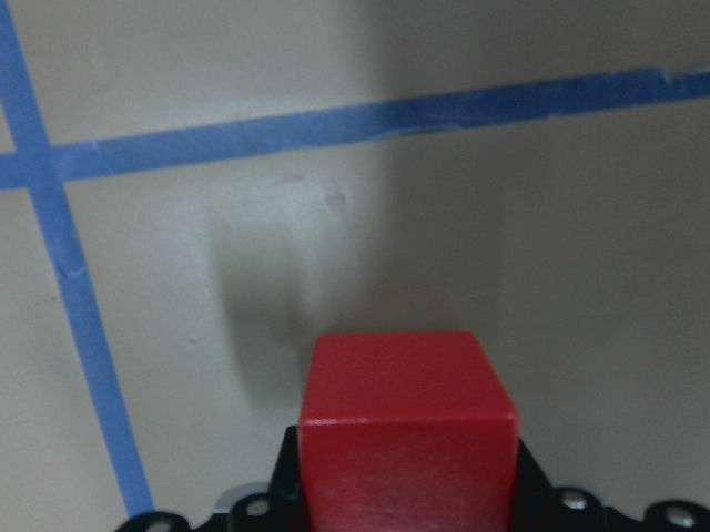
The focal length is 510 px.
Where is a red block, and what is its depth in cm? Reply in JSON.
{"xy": [407, 426], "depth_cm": 11.6}
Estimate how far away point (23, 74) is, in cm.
13.9
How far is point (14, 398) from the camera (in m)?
0.17
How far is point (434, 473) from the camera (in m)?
0.12
